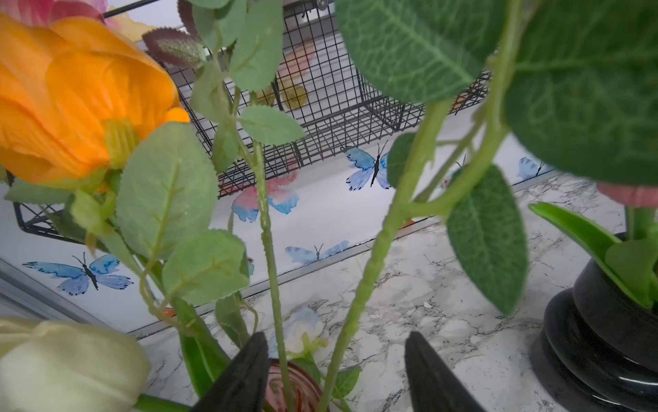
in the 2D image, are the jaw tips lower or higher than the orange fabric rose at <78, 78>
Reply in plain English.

The jaw tips are lower in the 2D image.

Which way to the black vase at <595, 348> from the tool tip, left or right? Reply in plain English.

Should be right.

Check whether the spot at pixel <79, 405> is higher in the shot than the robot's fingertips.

No.

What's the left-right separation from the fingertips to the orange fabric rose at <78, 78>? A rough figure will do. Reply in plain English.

Something like 4 inches to the left.

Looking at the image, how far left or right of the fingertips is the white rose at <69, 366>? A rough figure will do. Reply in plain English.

3 inches to the left to line up with the white rose at <69, 366>.

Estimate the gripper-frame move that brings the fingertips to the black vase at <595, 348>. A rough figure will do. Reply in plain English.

Using the gripper's own axes, the move from the fingertips to the black vase at <595, 348> is 9 inches to the right, 4 inches down and 3 inches forward.

